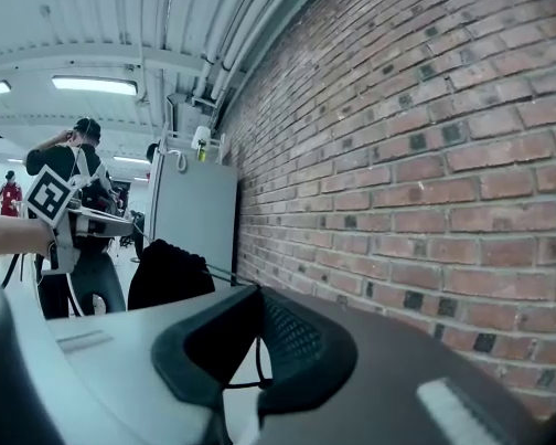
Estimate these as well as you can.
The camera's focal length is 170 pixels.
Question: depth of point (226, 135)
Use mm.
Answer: 1693 mm

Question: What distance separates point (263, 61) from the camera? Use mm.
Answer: 990 mm

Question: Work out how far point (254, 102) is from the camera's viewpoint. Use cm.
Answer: 107.0 cm

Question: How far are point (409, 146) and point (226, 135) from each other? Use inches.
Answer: 72.6 in

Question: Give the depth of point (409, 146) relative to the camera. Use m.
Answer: 0.311 m

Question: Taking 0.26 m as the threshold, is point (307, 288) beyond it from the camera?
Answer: Yes

